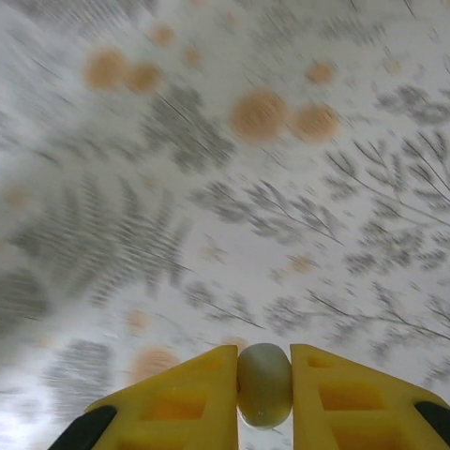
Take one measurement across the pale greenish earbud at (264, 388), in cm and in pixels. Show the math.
Real size ~ 1.9 cm
Edge pixels: (264, 343), (264, 427)
Apparent size = 427 - 343 = 84 px
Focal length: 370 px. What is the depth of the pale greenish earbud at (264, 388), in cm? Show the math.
Depth = focal length * real size / apparent size = 370 * 1.9 / 84 = 8.4 cm
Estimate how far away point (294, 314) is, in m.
0.230
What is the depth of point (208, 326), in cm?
24.2
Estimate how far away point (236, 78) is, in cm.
27.5
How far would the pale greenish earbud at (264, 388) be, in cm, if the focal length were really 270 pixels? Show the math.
Depth = focal length * real size / apparent size = 270 * 1.9 / 84 = 6.1 cm
